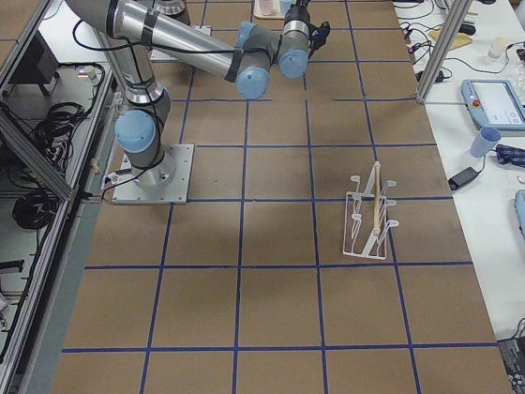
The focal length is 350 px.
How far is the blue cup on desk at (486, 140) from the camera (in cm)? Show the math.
Edges: (479, 155), (493, 125)
Real span ≈ 12.4 cm
Apparent span = √((493 - 479)² + (155 - 125)²) = 33 px
Depth = focal length × real span / apparent span = 350 × 12.4 / 33 = 131.5 cm
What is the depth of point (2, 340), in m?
1.589
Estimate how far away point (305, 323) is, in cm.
97.8
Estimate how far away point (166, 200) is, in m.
1.178
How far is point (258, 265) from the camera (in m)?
1.064
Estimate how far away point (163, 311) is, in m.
0.996
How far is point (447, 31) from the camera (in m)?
1.152
